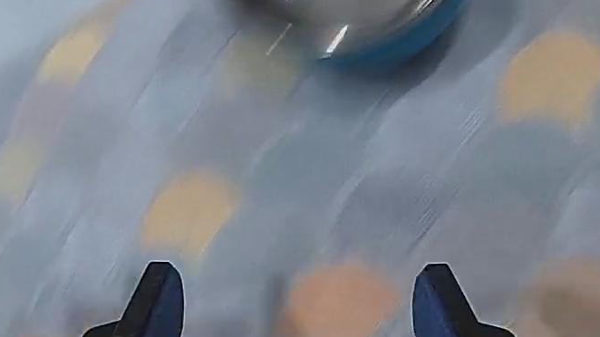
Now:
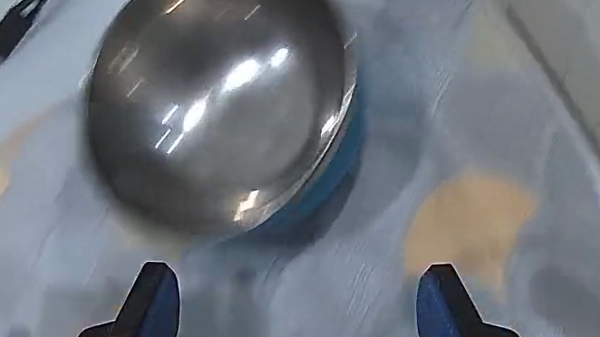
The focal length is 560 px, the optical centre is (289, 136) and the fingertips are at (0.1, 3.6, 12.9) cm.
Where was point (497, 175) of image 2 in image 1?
[579, 37]
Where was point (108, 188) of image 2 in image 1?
[244, 10]
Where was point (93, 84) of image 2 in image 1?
out of view
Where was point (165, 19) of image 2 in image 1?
out of view
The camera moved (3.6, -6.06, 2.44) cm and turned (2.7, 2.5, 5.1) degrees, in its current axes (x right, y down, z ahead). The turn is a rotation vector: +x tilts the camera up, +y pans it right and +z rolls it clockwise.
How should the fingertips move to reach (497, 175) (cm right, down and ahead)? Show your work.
Same point in image 1: (579, 37)
Lens distortion: too large to triangulate
Depth ~ 20.8 cm
Right of the camera ~ 8.1 cm
Down from the camera ~ 1.5 cm
Offset = (right, down, depth) - fingertips = (8.1, 1.5, 20.8) - (0.1, 3.6, 12.9) = (8.0, -2.1, 7.9) cm
Would the fingertips close on that exact spot? no
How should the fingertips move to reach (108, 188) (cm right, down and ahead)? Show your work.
Same point in image 1: (244, 10)
Lens distortion: small
With the camera's turn undone = (244, 10) rotated by (-2.7, -2.5, -5.1) degrees = (210, 42)
Shift in y = 42 - 188 = -146 px
Pixels from centre = 42 - 136 = -94 px
Depth = (focal length * move down - pixels from centre * move ahead) / shift = (560 * (-6.06) - (-94) * 2.44) / (-146) = (-3393.6 - (-229.36)) / (-146) = -3164.24 / (-146) = 21.7 cm
Right of the camera ~ -7.3 cm
Down from the camera ~ 2.1 cm
Offset = (right, down, depth) - fingertips = (-7.3, 2.1, 21.7) - (0.1, 3.6, 12.9) = (-7.4, -1.5, 8.8) cm
Would the fingertips close on that exact spot? no
